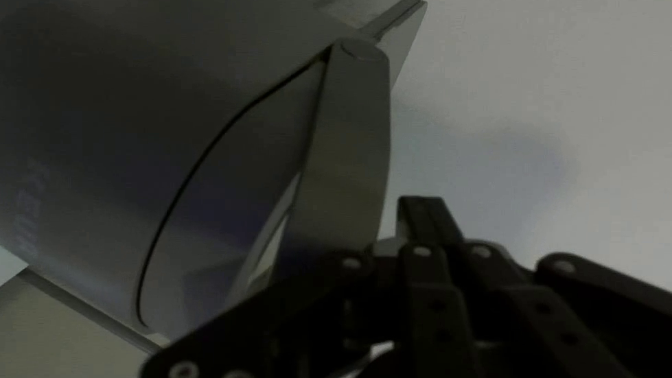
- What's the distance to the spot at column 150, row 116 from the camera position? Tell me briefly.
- About 16.4 centimeters.
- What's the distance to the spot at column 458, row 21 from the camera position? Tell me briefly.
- About 69.1 centimeters.
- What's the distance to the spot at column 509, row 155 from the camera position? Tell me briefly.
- About 76.4 centimeters.
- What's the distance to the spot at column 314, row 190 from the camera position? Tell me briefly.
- About 15.4 centimeters.
